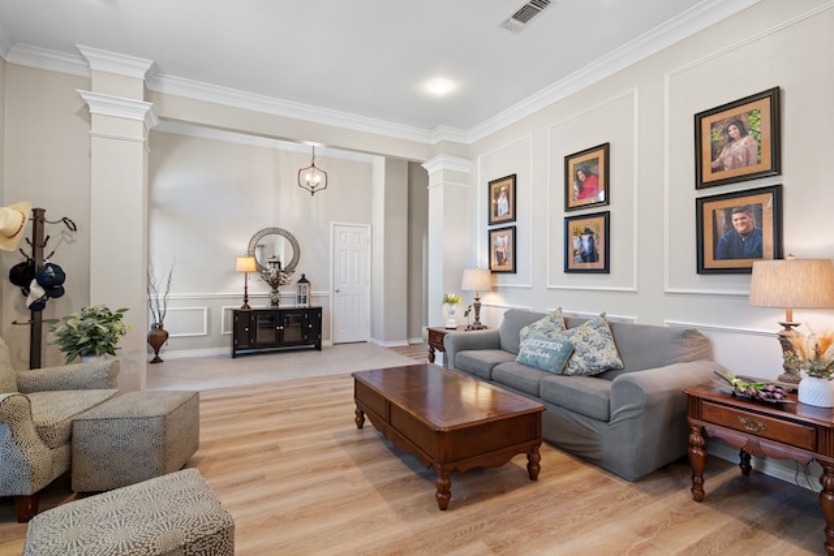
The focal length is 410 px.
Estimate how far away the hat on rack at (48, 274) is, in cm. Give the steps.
Edge pixels: (35, 275), (65, 275)
True size ≈ 23.8 cm
Size in pixels = 65 − 35 = 30 px
Distance = focal length × true size ÷ size in pixels = 410 × 23.8 ÷ 30 = 325.3 cm
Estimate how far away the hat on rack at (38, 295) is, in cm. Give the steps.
Edge pixels: (34, 279), (27, 307)
True size ≈ 23.3 cm
Size in pixels = √((34 − 27)² + (307 − 279)²) = 29 px
Distance = focal length × true size ÷ size in pixels = 410 × 23.3 ÷ 29 = 329.4 cm
